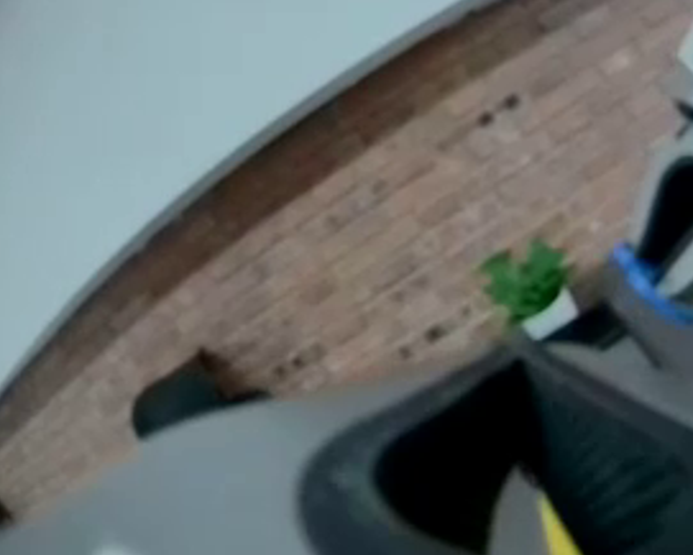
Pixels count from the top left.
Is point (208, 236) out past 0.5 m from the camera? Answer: Yes.
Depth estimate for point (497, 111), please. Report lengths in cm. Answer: 73.8 cm.
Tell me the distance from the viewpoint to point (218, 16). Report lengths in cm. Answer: 72.6 cm.
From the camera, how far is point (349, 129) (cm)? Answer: 84.8 cm.
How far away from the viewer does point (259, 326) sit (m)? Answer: 1.070 m.
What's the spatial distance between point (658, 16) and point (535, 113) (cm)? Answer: 41.4 cm.
